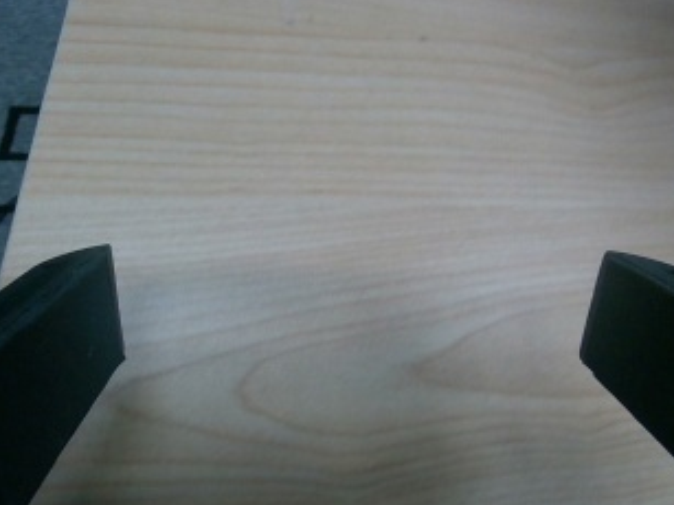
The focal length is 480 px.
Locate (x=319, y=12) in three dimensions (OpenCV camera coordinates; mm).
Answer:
(-7, -99, 194)

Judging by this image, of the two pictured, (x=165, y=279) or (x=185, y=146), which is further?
(x=185, y=146)

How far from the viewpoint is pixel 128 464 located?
96 mm

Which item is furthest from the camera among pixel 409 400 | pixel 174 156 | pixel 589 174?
pixel 589 174

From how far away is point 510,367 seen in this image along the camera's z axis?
126 millimetres

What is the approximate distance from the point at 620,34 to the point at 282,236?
201mm

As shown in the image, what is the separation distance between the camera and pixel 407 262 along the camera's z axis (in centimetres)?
13.7

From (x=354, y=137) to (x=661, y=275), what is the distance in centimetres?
10.1

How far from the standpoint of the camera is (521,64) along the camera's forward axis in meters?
0.20

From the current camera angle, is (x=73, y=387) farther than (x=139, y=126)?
No

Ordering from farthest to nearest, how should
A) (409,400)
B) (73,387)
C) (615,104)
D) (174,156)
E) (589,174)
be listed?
(615,104) > (589,174) > (174,156) > (409,400) > (73,387)

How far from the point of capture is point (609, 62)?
8.39 inches

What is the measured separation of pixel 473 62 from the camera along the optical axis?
0.639 ft

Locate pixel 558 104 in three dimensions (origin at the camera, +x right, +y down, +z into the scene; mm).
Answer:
(86, -58, 190)

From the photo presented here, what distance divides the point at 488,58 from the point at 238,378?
16.4 centimetres

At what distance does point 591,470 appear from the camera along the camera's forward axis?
0.12m

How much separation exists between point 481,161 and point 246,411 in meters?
0.11

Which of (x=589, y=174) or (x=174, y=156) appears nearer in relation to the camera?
(x=174, y=156)

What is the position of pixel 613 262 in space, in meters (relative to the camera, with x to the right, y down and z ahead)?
(0.049, 0.002, 0.087)

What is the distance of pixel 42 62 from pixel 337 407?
1.20m

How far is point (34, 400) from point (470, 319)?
0.339ft

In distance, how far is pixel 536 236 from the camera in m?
0.15

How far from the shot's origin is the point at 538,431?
0.12 metres
